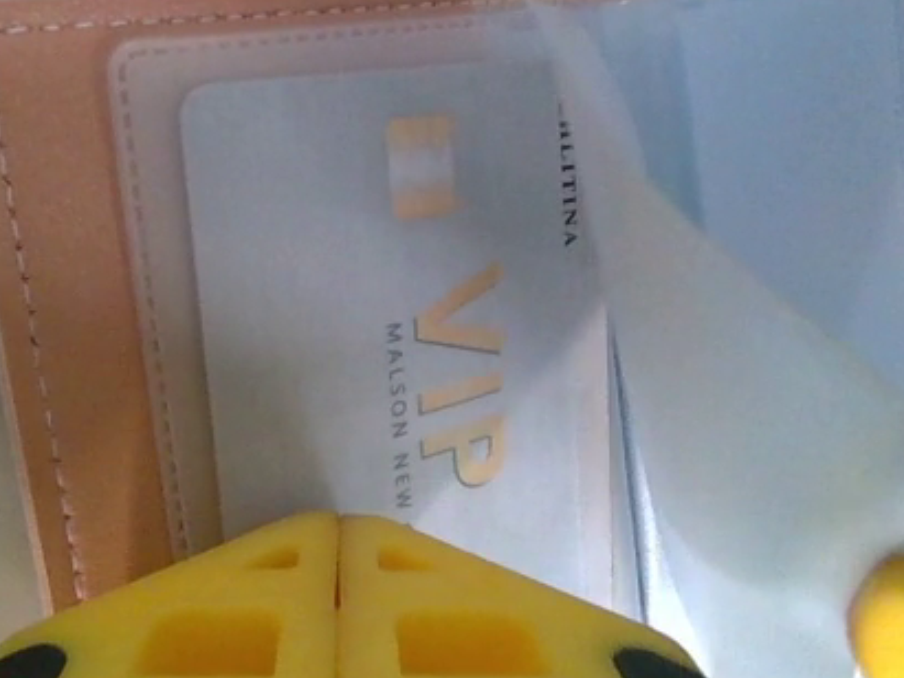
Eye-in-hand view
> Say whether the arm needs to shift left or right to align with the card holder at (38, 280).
left
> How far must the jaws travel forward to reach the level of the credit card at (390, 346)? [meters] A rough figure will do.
0.01
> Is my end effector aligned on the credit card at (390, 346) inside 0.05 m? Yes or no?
yes
